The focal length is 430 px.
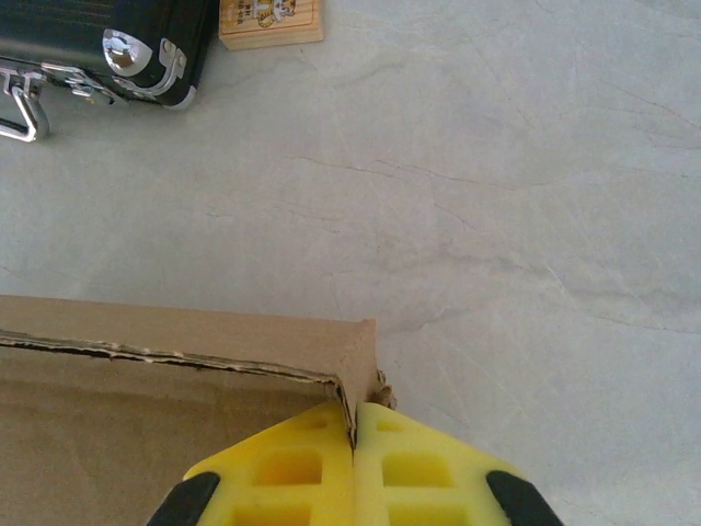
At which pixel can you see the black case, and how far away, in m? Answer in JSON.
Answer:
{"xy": [100, 45], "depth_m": 0.202}

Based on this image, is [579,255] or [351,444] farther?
[579,255]

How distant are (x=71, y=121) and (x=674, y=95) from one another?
0.350 metres

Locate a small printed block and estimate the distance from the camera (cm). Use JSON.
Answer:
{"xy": [271, 22], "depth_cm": 24.2}

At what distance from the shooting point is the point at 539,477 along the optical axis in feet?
0.685

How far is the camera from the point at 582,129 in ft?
0.715

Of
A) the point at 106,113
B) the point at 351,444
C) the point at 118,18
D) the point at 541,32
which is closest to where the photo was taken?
the point at 351,444

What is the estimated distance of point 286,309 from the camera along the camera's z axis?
241 mm

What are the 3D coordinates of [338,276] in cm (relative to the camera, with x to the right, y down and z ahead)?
(-0.4, 0.7, 23.7)

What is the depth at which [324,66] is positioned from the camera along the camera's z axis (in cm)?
24.9

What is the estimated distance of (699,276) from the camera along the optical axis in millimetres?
202

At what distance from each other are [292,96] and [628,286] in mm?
205

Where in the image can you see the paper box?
(187, 341)

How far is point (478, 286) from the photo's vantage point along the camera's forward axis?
8.74 inches

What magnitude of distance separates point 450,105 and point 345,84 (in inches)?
2.39

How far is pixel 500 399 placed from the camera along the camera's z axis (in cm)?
21.5

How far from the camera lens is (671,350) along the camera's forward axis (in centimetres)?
20.2

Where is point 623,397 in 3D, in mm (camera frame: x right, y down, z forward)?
(133, 64, 204)

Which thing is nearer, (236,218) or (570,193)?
(570,193)
